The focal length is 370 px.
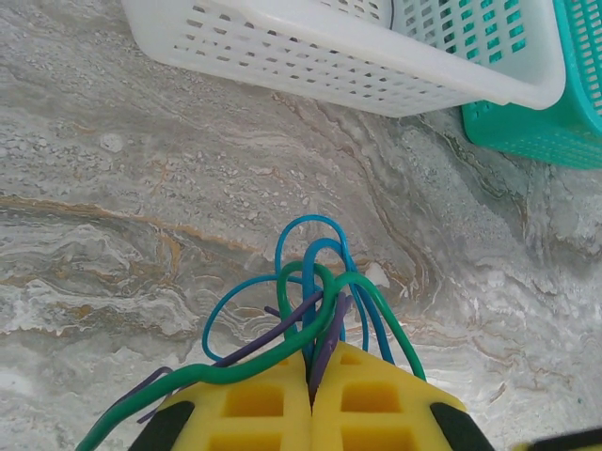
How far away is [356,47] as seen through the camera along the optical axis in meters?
0.14

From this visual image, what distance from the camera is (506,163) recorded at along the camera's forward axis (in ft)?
1.18

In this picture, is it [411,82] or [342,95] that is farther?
[342,95]

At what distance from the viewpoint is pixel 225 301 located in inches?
7.84

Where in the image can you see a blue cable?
(324, 244)

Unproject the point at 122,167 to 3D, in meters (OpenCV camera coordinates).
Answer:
(-0.093, -0.030, 0.187)

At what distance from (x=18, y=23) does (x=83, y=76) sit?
0.114 ft

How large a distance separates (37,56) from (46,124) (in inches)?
1.37

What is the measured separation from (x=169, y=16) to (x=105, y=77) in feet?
0.22

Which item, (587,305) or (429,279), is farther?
(587,305)

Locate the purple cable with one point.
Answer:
(273,334)

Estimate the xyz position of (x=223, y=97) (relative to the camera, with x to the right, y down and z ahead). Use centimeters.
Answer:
(-5.0, -7.8, 22.3)

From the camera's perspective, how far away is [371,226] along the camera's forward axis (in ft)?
0.85

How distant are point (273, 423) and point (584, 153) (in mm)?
372

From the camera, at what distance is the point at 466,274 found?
0.980ft

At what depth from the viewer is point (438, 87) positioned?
0.21 meters

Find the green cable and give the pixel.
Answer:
(245, 371)

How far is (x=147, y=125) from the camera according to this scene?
0.20 metres

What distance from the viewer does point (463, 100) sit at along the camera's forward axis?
9.02 inches

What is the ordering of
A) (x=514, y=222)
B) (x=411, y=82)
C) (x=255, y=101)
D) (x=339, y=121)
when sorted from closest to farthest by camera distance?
(x=411, y=82) → (x=255, y=101) → (x=339, y=121) → (x=514, y=222)
